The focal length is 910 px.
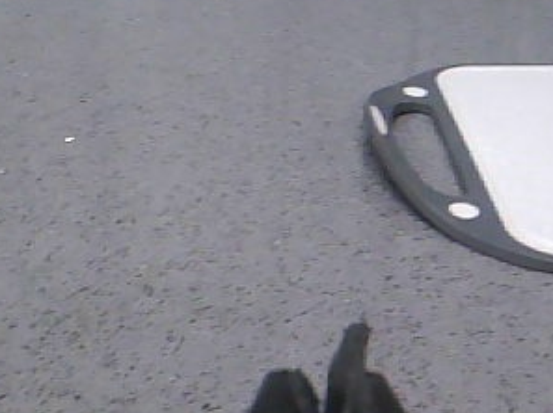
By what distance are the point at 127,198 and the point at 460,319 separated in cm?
19.0

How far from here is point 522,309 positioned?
1.324 feet

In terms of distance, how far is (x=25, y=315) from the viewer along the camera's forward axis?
0.40 metres

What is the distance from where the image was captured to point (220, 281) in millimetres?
421

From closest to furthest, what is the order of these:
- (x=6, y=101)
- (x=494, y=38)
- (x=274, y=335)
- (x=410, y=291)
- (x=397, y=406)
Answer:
(x=397, y=406) → (x=274, y=335) → (x=410, y=291) → (x=6, y=101) → (x=494, y=38)

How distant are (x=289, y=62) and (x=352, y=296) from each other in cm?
27.9

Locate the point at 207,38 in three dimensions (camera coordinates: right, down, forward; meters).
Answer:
(-0.051, -0.125, 0.689)

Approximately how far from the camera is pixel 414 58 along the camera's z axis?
660 millimetres

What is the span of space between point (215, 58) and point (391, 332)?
32.2cm

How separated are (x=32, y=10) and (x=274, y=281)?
1.333ft

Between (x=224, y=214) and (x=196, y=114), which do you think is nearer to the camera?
(x=224, y=214)

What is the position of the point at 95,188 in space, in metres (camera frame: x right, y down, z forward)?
(-0.096, -0.009, 0.493)

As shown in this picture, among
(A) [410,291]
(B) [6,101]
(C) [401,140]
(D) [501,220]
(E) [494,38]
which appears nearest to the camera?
(A) [410,291]

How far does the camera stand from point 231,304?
407 mm

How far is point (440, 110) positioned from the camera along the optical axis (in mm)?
571

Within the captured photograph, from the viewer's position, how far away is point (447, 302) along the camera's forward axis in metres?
0.41

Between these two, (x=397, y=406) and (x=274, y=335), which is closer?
(x=397, y=406)

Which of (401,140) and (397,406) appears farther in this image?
(401,140)

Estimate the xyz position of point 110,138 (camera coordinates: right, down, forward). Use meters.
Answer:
(-0.097, -0.040, 0.545)

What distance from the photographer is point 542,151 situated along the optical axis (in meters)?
0.53

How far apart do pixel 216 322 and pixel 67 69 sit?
0.30 meters

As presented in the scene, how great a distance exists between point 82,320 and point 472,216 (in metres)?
0.20

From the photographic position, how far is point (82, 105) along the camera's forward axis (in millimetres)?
585
